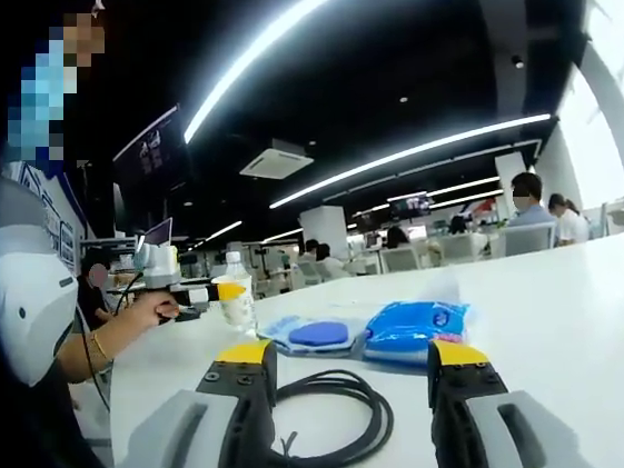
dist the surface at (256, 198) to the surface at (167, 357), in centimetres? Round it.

approximately 572 cm

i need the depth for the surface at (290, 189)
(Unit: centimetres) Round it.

approximately 565 cm

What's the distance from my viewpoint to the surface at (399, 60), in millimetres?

approximately 2170 mm

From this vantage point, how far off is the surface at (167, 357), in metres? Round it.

approximately 0.33 m

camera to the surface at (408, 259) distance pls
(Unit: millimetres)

approximately 2748 mm

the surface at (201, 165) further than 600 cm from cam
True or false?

false

